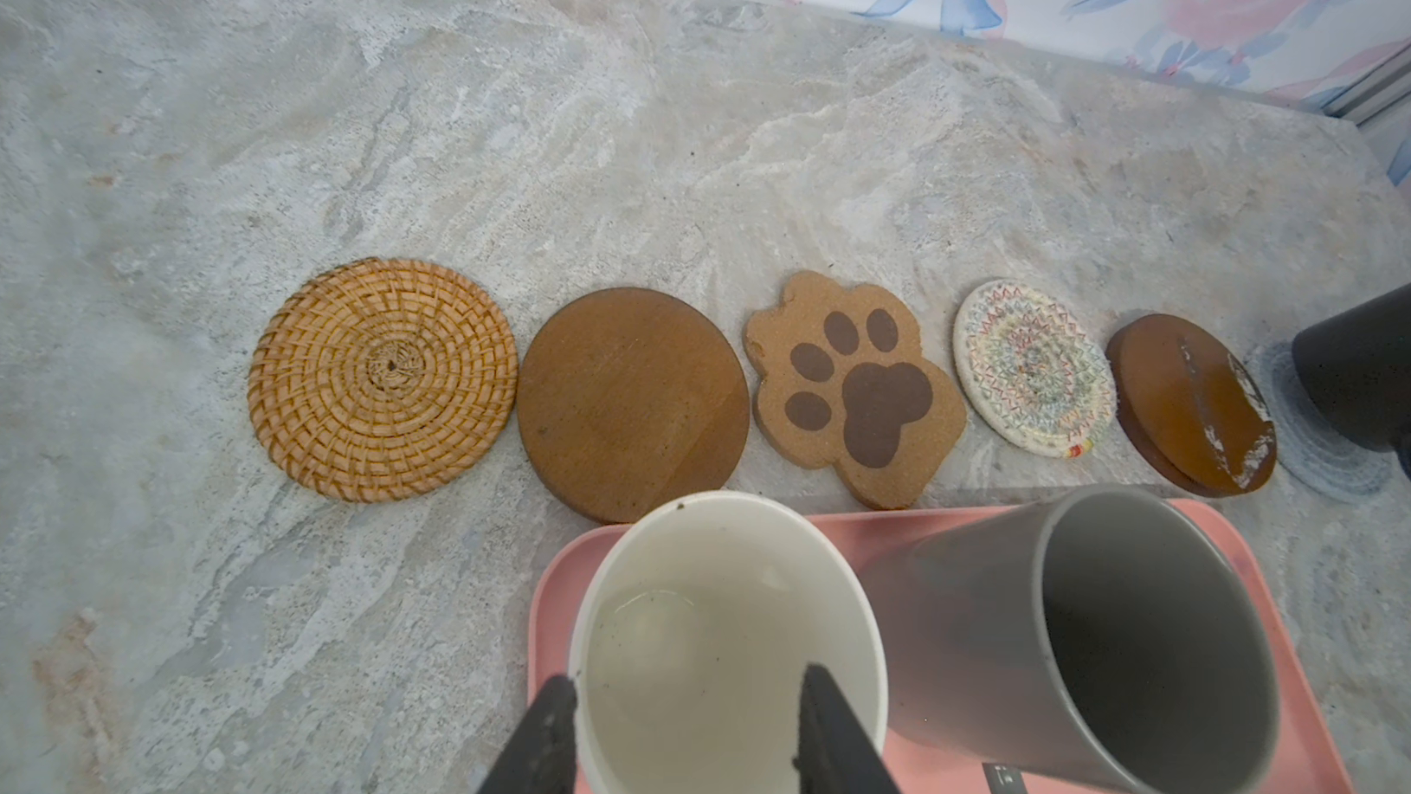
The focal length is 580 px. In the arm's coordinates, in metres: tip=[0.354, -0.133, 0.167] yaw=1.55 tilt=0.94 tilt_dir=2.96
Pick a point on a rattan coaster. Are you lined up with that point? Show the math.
Rattan coaster: at (383, 380)
Spot straight below the gripper: (587, 692)
Offset right in the picture ≈ -0.096 m
Offset up in the picture ≈ 0.113 m
Picture right, in the arm's axes = (cos(yaw), sin(yaw)) = (cos(1.55), sin(1.55)) = (0.021, 1.000)
Picture up, in the arm's axes = (-sin(yaw), cos(yaw)) = (-1.000, 0.021)
Move = offset right * picture right + offset up * picture up = -0.096 * (0.021, 1.000) + 0.113 * (-1.000, 0.021) = (-0.115, -0.094) m
New position = tip + move = (0.354, -0.133) + (-0.115, -0.094) = (0.239, -0.227) m
Length of the move = sqrt((-0.115)^2 + (-0.094)^2) = 0.149 m
Lined up (within 0.02 m)? 0.149 >= 0.02, so no
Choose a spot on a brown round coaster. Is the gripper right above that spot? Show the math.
Brown round coaster: at (631, 384)
Spot straight below the gripper: (587, 692)
Offset right in the picture ≈ 0.011 m
Offset up in the picture ≈ 0.119 m
Picture right, in the arm's axes = (cos(yaw), sin(yaw)) = (cos(1.55), sin(1.55)) = (0.021, 1.000)
Picture up, in the arm's axes = (-sin(yaw), cos(yaw)) = (-1.000, 0.021)
Move = offset right * picture right + offset up * picture up = 0.011 * (0.021, 1.000) + 0.119 * (-1.000, 0.021) = (-0.119, 0.013) m
New position = tip + move = (0.354, -0.133) + (-0.119, 0.013) = (0.235, -0.120) m
Length of the move = sqrt((-0.119)^2 + 0.013^2) = 0.120 m
Lined up (within 0.02 m)? 0.120 >= 0.02, so no
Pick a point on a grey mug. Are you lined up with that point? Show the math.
Grey mug: at (1069, 625)
Spot straight below the gripper: (587, 692)
Offset right in the picture ≈ 0.180 m
Offset up in the picture ≈ 0.021 m
Picture right, in the arm's axes = (cos(yaw), sin(yaw)) = (cos(1.55), sin(1.55)) = (0.021, 1.000)
Picture up, in the arm's axes = (-sin(yaw), cos(yaw)) = (-1.000, 0.021)
Move = offset right * picture right + offset up * picture up = 0.180 * (0.021, 1.000) + 0.021 * (-1.000, 0.021) = (-0.017, 0.180) m
New position = tip + move = (0.354, -0.133) + (-0.017, 0.180) = (0.337, 0.047) m
Length of the move = sqrt((-0.017)^2 + 0.180^2) = 0.181 m
Lined up (within 0.02 m)? 0.181 >= 0.02, so no
